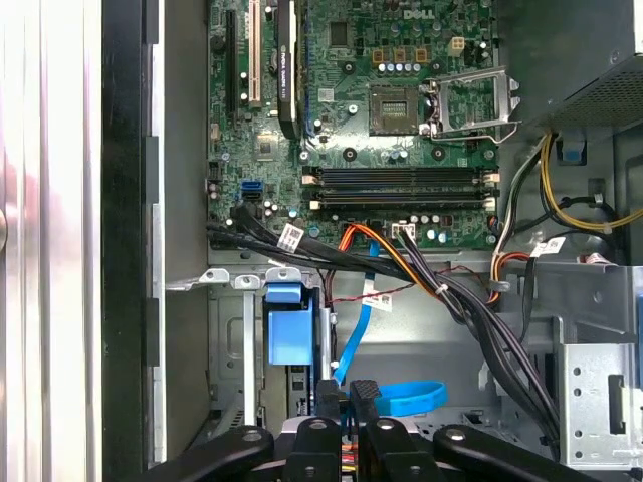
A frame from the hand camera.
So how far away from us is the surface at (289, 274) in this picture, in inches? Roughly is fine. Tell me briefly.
The surface at (289, 274) appears at a camera distance of 8 in.

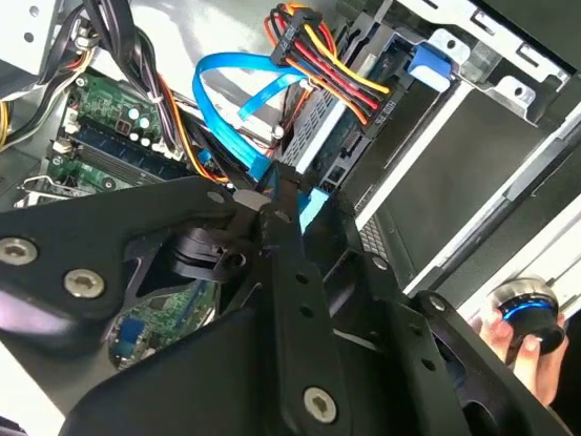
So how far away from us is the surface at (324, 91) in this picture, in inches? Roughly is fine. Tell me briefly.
The surface at (324, 91) appears at a camera distance of 9 in.

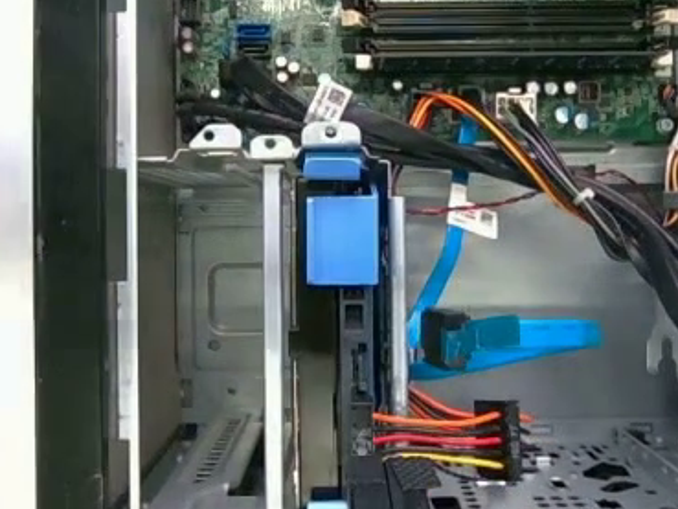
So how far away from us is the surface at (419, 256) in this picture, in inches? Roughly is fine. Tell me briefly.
The surface at (419, 256) appears at a camera distance of 15 in.

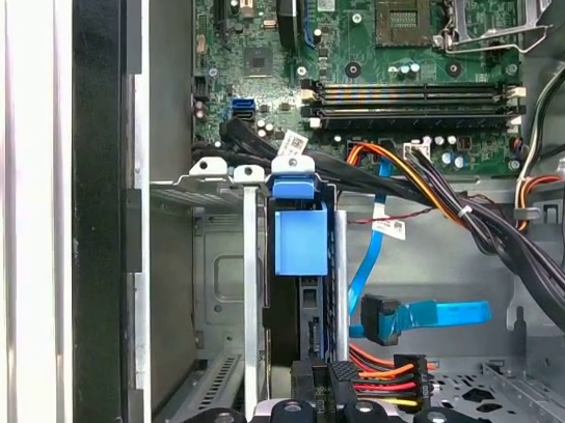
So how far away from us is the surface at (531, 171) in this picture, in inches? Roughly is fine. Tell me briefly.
The surface at (531, 171) appears at a camera distance of 12 in.

